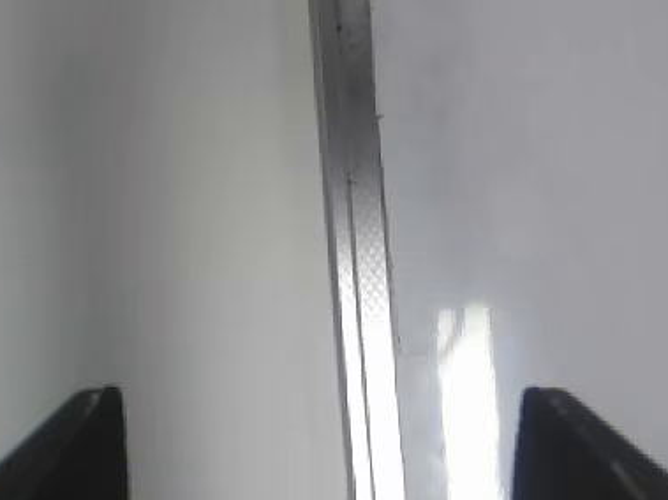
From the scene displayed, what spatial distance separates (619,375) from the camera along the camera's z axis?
0.284 m

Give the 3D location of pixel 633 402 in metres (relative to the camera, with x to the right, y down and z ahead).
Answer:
(0.095, 0.048, 0.285)

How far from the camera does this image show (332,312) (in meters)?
0.283

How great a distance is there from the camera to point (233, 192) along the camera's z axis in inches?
10.98

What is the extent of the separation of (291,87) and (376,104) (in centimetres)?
2.8

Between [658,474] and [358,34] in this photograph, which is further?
[358,34]

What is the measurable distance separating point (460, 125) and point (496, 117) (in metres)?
0.011

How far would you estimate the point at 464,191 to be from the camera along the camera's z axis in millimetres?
276

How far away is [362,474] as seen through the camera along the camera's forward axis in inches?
11.33

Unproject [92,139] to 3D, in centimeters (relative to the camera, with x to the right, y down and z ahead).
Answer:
(-7.8, -3.6, 27.6)

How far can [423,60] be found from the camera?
271 millimetres

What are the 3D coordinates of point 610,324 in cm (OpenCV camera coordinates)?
(8.7, 2.4, 28.2)

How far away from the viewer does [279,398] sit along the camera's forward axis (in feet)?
0.943

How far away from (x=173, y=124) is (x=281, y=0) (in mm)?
52

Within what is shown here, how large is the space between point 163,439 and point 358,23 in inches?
5.90

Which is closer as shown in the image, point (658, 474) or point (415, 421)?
point (658, 474)

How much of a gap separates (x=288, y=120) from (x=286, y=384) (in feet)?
0.284

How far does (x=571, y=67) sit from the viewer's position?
27.1 cm

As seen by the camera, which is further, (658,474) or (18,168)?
(18,168)

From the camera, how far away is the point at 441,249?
278 millimetres

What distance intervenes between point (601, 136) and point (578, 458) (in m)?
0.195
